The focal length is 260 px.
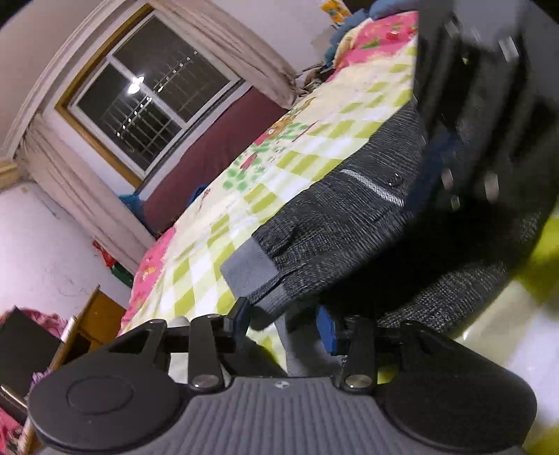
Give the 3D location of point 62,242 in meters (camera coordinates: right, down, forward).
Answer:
(-1.912, 0.010, 1.698)

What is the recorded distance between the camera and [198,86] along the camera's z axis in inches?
81.32

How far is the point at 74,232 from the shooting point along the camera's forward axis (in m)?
1.897

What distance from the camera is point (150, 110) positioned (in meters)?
2.075

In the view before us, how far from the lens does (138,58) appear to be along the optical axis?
5.949 feet

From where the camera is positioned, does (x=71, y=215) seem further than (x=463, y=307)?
Yes

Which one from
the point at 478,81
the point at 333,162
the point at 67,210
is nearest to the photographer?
the point at 478,81

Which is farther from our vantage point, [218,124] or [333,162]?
[218,124]

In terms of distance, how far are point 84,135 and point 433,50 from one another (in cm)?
280.3

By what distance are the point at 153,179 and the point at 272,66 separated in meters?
1.459

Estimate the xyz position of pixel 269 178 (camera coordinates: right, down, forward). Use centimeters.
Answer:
(-2.7, -14.4, 59.6)

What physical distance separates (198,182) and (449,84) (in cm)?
218.8

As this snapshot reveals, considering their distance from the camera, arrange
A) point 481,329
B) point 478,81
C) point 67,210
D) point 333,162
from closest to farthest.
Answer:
point 478,81 → point 481,329 → point 333,162 → point 67,210

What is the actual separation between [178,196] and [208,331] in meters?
2.222

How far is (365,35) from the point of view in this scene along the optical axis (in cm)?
83.6

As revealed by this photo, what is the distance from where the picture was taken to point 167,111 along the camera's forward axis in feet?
6.895

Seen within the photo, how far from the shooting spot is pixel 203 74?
2.029 meters

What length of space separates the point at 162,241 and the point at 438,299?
126.3 centimetres

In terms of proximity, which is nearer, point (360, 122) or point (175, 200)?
point (360, 122)

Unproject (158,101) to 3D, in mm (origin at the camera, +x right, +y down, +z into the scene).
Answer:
(-1173, -1328, 2044)

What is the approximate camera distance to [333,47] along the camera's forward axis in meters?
1.273

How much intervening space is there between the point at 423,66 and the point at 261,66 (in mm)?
2249

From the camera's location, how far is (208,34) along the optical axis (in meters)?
1.679
